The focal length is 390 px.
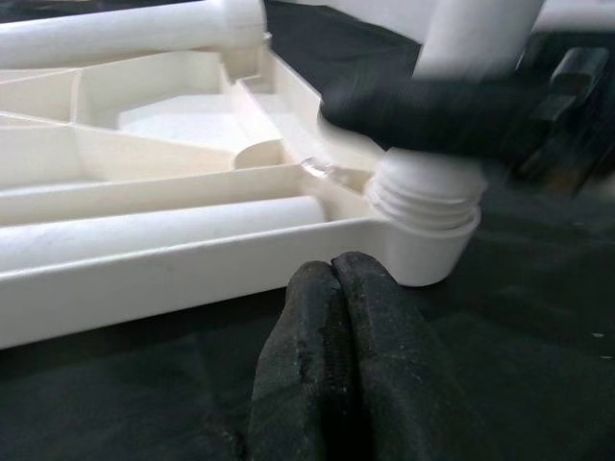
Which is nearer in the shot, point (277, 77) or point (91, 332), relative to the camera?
point (91, 332)

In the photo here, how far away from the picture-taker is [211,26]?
0.349 metres

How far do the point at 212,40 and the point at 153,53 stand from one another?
0.175 ft

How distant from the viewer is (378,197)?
0.593ft

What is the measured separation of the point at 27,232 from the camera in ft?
0.499

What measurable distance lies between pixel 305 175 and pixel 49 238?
0.119 metres

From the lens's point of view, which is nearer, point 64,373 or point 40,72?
point 64,373

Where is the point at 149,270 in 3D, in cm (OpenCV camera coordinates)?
(-5.9, 1.5, 14.8)

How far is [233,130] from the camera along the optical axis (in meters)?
0.310

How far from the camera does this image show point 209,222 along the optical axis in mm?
175

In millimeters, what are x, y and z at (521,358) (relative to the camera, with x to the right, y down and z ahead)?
(93, 56, 168)

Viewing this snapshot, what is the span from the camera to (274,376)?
6.3 cm

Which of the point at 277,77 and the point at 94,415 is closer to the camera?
the point at 94,415

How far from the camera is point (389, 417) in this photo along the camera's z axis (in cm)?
5.5

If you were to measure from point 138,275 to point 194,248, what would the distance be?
0.074 ft

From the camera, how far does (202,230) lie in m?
0.172

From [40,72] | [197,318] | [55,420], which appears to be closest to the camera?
[55,420]

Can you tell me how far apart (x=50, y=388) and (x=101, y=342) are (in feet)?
0.075

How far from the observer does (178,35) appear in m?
0.348

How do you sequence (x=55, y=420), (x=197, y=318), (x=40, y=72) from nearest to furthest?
(x=55, y=420) < (x=197, y=318) < (x=40, y=72)

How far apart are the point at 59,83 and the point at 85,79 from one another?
0.019m

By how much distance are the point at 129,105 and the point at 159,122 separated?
4.2cm

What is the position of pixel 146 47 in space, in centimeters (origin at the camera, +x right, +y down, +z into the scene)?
(-13.8, -15.8, 34.1)
